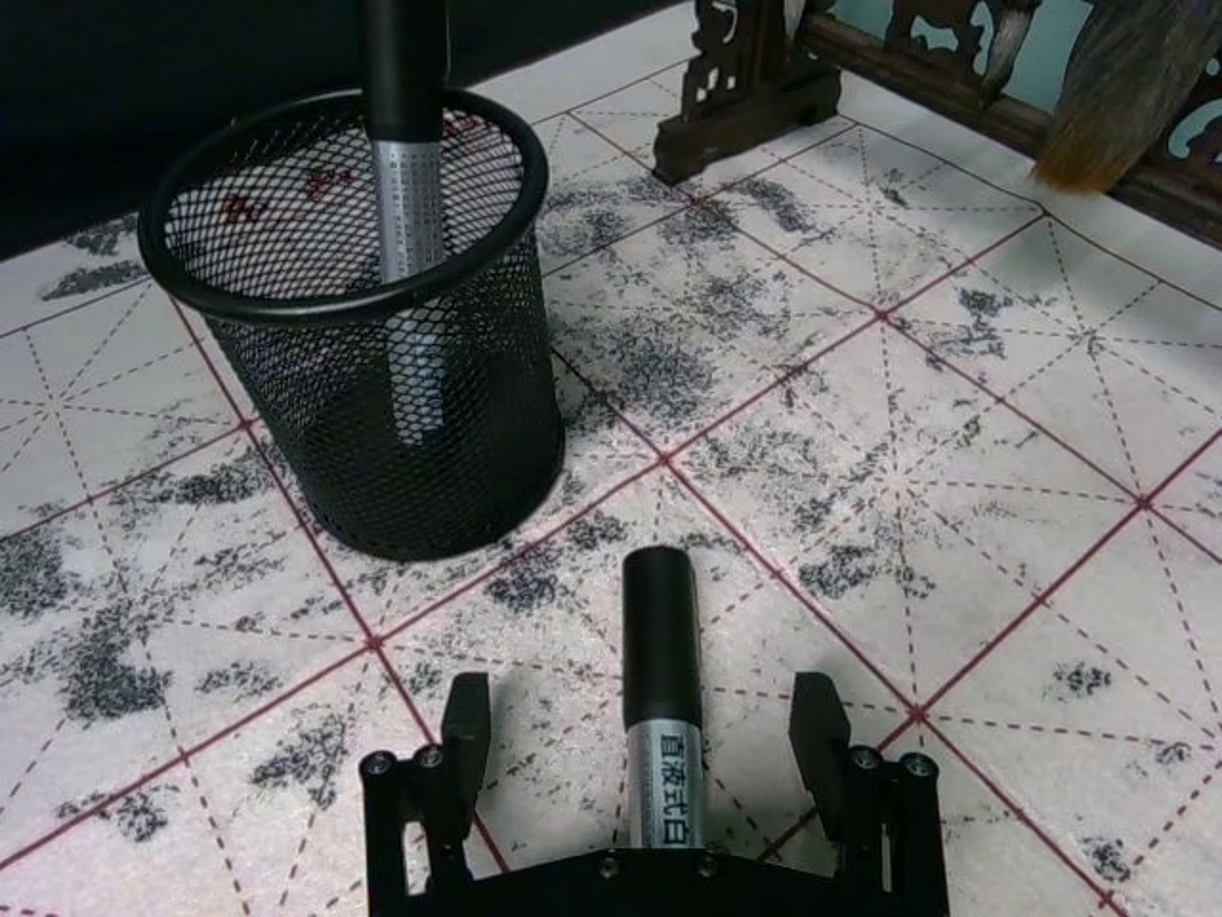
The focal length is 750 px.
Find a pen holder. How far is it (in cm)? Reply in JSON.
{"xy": [365, 430], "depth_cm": 17.3}
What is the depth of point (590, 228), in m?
0.312
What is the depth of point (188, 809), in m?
0.176
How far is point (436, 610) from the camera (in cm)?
20.8
